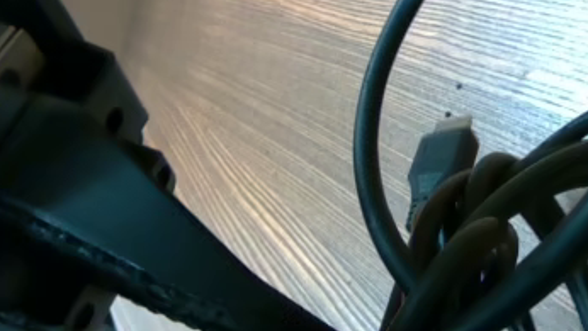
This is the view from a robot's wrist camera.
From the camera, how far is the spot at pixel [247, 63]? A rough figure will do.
48 centimetres
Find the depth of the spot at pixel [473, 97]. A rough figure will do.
25 centimetres
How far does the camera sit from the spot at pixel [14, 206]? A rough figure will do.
10 centimetres
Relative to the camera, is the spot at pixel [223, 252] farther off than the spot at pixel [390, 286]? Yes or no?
no
